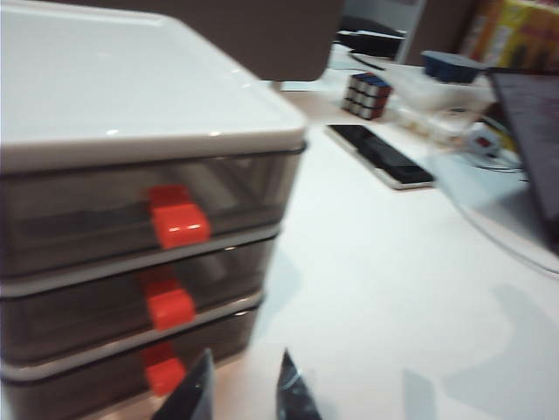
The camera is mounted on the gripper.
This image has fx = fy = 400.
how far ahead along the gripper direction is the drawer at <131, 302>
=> 69 mm
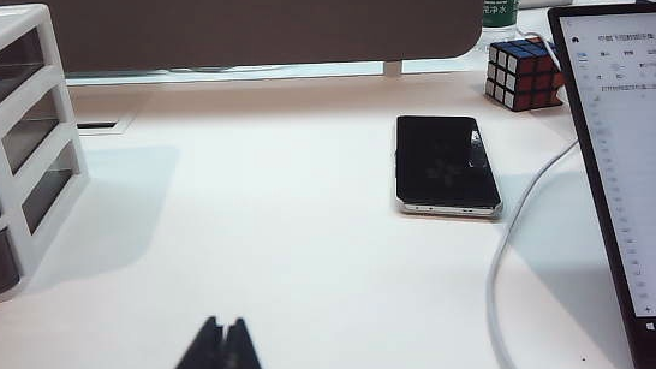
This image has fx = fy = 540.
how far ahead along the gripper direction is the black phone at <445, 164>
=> 318 mm
